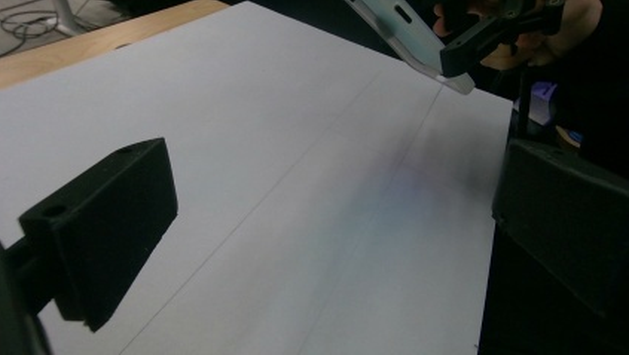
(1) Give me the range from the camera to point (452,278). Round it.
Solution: Approximately 27 centimeters
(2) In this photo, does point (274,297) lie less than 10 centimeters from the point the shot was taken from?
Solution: No
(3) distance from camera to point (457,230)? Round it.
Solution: Approximately 30 centimeters
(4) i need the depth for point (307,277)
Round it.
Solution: Approximately 25 centimeters
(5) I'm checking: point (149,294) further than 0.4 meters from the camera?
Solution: No
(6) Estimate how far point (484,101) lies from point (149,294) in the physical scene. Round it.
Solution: Approximately 50 centimeters
